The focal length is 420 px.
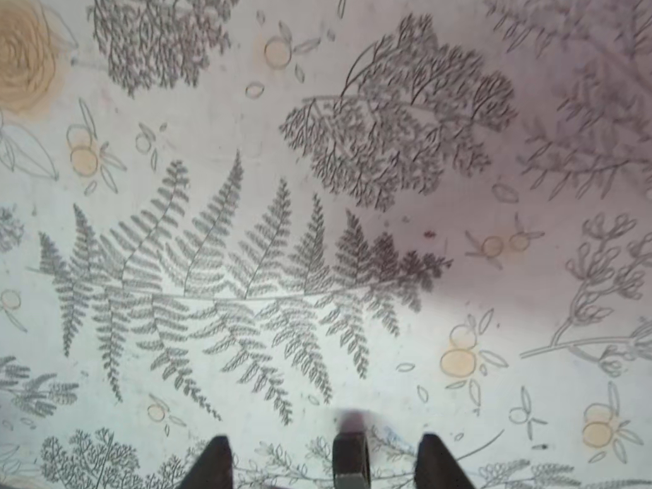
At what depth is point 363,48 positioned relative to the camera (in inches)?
5.33

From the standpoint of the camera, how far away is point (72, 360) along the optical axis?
0.594ft

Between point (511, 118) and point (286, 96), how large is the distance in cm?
7.4

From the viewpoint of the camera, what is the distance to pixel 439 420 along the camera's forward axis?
169 mm

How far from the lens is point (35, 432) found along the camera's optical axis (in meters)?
0.194

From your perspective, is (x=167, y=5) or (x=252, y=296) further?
(x=252, y=296)

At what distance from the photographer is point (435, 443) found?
3.61 inches

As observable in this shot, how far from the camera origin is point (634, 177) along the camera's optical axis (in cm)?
13.7

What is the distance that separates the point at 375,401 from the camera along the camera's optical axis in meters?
0.170

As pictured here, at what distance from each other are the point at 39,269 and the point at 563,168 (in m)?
0.198

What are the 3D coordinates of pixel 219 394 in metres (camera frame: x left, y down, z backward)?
(0.043, 0.057, -0.177)

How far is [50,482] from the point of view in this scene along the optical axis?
0.200m

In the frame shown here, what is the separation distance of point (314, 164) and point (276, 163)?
1.3cm

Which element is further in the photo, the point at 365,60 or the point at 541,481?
the point at 541,481

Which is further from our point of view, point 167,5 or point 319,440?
point 319,440

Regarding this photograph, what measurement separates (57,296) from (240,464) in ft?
0.327

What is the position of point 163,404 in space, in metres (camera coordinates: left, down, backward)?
(0.068, 0.062, -0.182)

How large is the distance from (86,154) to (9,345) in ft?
0.290

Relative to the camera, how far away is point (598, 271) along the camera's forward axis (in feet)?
0.481

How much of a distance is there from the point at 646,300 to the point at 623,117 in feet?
0.195

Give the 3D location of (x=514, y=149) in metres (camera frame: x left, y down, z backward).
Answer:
(-0.062, -0.029, -0.139)
